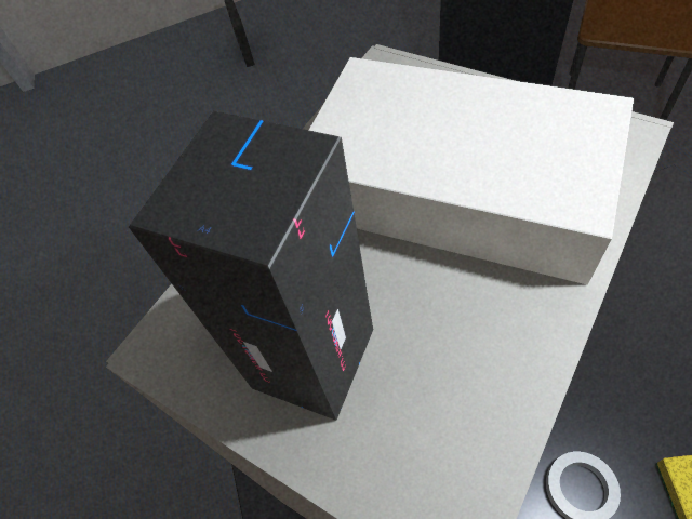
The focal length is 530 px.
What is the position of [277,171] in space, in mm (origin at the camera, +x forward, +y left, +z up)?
(230, 30, 38)

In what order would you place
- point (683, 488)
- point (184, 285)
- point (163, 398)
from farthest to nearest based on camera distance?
point (683, 488) > point (163, 398) > point (184, 285)

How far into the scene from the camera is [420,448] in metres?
0.35

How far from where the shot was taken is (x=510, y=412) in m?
0.36

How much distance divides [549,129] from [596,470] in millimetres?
716

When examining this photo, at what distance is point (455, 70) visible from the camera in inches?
21.80

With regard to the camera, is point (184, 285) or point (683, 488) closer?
point (184, 285)

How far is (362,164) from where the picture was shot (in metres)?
0.41

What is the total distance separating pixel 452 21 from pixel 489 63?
315mm

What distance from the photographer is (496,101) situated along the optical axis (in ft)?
1.42

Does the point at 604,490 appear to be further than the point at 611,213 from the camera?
Yes

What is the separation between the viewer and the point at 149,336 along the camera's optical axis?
1.387ft

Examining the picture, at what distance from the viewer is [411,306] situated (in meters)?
0.41

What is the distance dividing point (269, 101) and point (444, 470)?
2619mm

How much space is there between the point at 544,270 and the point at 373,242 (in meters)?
0.14

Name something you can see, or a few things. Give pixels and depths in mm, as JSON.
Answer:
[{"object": "box", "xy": [266, 255], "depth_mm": 206}]

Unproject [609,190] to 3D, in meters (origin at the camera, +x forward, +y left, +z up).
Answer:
(0.373, -0.184, 0.048)

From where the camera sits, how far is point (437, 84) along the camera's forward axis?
453 mm
